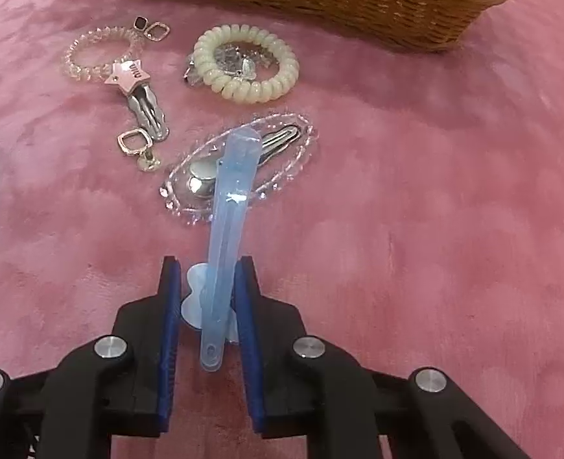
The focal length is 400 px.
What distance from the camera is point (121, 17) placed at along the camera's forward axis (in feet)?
0.742

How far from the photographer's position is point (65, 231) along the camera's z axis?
0.138 metres

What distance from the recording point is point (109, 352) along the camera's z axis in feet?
0.248

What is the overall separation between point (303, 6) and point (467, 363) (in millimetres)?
214

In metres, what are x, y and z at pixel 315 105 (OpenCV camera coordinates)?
(0.017, -0.058, 0.184)

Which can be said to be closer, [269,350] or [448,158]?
[269,350]

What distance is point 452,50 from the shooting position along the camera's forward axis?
0.225 meters

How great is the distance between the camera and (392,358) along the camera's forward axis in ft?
0.400

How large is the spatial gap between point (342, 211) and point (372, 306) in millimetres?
39

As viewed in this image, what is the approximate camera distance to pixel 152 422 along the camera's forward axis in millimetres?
67

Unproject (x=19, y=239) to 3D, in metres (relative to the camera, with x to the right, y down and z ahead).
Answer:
(-0.101, 0.007, 0.133)

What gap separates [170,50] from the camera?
0.668ft

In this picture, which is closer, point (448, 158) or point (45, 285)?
point (45, 285)

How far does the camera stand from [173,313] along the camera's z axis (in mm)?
95

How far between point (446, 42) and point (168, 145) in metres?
0.178

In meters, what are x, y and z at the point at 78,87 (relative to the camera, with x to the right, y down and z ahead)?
(-0.107, -0.074, 0.182)

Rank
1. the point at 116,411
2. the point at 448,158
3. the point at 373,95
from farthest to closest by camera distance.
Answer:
the point at 373,95
the point at 448,158
the point at 116,411

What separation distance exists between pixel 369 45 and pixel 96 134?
163 millimetres

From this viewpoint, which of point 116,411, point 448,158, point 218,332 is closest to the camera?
point 116,411

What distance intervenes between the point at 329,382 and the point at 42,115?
182 millimetres

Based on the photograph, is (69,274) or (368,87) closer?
(69,274)

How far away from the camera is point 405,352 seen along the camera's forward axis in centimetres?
12.3

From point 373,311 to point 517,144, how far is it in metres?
0.126
